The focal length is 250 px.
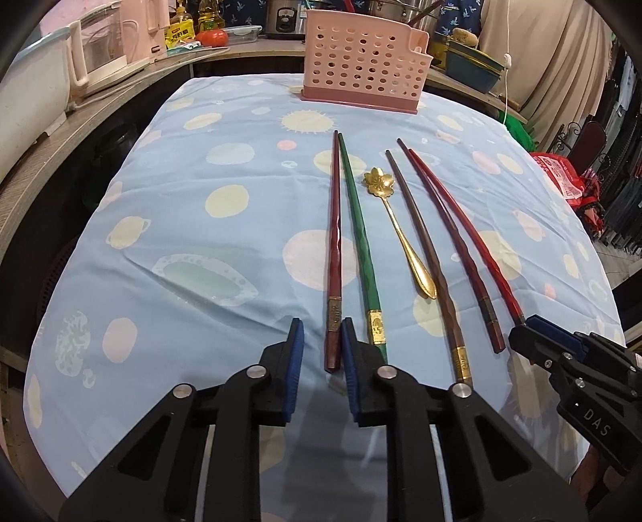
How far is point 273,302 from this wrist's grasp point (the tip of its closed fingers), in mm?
29

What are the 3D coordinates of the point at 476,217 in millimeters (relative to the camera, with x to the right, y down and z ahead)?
(142, -40, 193)

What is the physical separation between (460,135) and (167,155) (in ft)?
1.295

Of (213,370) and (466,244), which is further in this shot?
(466,244)

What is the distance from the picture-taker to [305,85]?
11.32 inches

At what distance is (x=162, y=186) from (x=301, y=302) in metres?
0.164

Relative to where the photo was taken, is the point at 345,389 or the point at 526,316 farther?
the point at 526,316

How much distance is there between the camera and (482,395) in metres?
0.108

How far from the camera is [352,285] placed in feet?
0.471

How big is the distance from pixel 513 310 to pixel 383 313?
0.109 metres

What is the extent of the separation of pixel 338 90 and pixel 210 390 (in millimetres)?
366

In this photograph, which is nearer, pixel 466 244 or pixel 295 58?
pixel 466 244

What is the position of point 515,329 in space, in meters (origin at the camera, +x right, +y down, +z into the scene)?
(0.129, 0.046, 0.122)

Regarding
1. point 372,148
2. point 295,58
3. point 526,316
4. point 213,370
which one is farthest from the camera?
point 295,58

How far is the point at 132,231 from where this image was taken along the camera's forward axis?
15.0 centimetres

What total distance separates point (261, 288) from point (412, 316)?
0.292ft

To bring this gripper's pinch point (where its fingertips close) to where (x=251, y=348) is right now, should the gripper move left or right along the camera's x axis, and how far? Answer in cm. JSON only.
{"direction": "left", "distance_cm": 3.5}

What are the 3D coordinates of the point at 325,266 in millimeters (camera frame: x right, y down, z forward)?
(3, 3, 149)

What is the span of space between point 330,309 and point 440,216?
127mm

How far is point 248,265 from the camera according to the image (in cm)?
14.4

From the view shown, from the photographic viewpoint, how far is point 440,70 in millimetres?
625

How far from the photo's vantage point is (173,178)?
186 millimetres

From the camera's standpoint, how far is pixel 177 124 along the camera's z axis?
251mm

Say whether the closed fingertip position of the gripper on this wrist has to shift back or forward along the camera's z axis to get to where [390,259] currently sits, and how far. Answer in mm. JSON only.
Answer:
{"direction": "forward", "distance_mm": 27}

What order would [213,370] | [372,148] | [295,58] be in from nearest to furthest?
[213,370] → [372,148] → [295,58]

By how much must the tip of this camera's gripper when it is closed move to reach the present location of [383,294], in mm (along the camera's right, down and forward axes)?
(37, -15, 12)

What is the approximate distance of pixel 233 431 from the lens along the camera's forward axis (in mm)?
50
